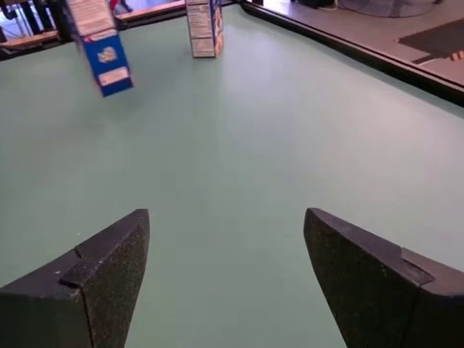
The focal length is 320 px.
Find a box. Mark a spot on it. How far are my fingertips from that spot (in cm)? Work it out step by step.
Where the fingertips would meet: pixel (236, 227), depth ≈ 10.9 cm
Box: pixel (87, 37), depth ≈ 34.3 cm
Ahead = object depth - fingertip depth = 34.3 - 10.9 = 23.4 cm
Right of the fingertips ≈ -13.8 cm
Down from the fingertips ≈ -16.5 cm
Distance = √(ahead² + right² + down²) = √(23.4² + (-13.8)² + (-16.5)²) = 31.8 cm
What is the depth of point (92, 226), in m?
0.29
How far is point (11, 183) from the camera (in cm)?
35.3
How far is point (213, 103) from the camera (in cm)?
43.2
